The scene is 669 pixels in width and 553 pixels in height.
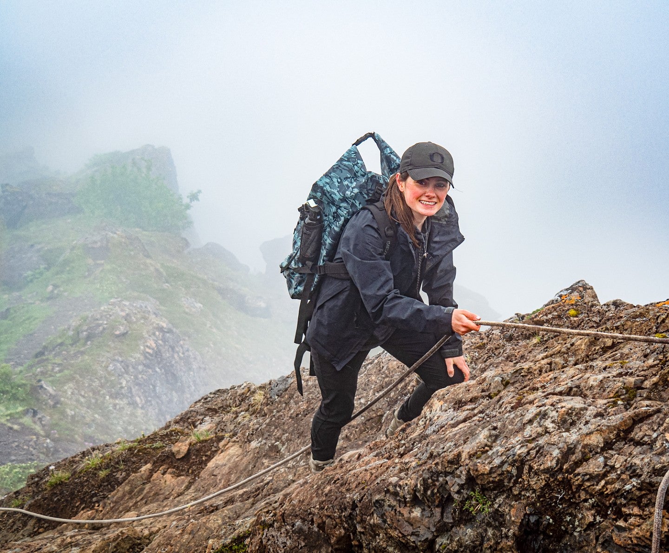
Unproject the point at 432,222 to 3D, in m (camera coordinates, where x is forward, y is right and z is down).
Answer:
(4.23, 1.01, -0.56)

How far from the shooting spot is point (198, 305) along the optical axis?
234 ft

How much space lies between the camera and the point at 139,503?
6.11 metres

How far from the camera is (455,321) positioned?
11.0 feet

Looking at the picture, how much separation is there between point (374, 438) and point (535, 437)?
3488 millimetres

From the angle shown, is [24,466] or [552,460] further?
[24,466]

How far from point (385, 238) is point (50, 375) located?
147 ft

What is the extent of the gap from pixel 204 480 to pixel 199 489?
25 cm

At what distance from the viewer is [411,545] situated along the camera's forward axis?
8.63 feet

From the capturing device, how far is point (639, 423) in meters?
2.35

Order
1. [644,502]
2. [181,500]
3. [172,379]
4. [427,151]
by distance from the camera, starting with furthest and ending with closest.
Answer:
[172,379], [181,500], [427,151], [644,502]

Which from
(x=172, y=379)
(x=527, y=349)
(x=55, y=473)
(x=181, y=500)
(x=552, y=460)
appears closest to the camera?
(x=552, y=460)

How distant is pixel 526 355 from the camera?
184 inches

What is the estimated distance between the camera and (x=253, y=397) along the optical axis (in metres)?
8.42

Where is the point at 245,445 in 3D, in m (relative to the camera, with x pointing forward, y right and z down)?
(7.04, -1.52, 2.90)

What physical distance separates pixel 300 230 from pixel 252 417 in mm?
4902

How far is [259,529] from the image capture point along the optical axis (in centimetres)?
352

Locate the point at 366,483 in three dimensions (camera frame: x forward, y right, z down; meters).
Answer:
(3.13, 0.24, 1.58)

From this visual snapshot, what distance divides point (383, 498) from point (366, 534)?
0.97 feet

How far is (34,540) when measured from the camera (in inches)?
212

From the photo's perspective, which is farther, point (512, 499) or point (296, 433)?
point (296, 433)

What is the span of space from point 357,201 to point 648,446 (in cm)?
288
